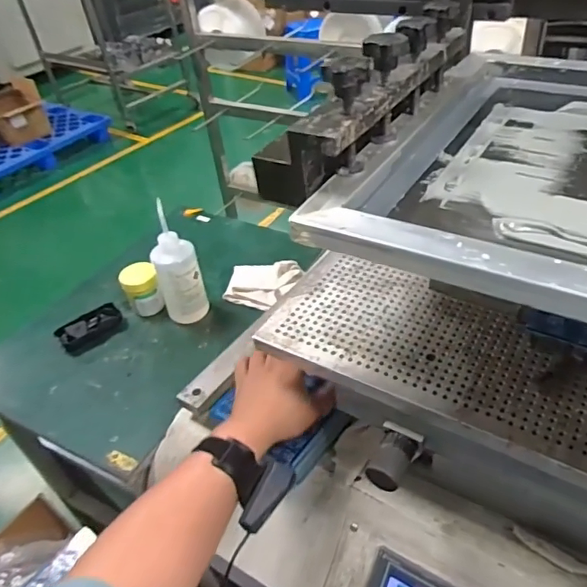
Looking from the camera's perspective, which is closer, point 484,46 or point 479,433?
point 479,433

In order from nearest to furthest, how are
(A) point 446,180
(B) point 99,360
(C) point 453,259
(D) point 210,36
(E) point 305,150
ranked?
(C) point 453,259 → (E) point 305,150 → (A) point 446,180 → (B) point 99,360 → (D) point 210,36

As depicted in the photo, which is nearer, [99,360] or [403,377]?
[403,377]

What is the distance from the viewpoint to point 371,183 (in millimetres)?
416

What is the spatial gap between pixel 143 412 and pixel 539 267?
2.138ft

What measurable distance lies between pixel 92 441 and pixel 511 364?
1.954 ft

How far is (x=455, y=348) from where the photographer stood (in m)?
0.512

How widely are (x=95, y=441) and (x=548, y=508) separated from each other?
0.605 meters

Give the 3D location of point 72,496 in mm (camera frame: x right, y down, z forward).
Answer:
(-466, 429, 1096)

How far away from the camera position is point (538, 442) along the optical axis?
1.389 feet

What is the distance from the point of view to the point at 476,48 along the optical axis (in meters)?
1.141

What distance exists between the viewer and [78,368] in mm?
875

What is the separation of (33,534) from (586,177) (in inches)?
50.11

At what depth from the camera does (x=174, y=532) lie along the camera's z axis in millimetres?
470

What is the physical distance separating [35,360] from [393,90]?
2.440ft

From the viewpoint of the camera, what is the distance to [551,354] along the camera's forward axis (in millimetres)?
487

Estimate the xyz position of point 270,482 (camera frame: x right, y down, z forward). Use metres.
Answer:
(-0.023, 0.191, 0.515)

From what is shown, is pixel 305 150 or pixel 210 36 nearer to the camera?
pixel 305 150

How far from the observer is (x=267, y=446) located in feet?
1.842

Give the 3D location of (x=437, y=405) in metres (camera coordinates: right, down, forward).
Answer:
(0.133, 0.103, 0.461)

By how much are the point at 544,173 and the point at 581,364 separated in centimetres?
18.8

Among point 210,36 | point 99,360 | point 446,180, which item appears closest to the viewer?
point 446,180

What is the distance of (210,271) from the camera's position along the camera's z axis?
1058 mm
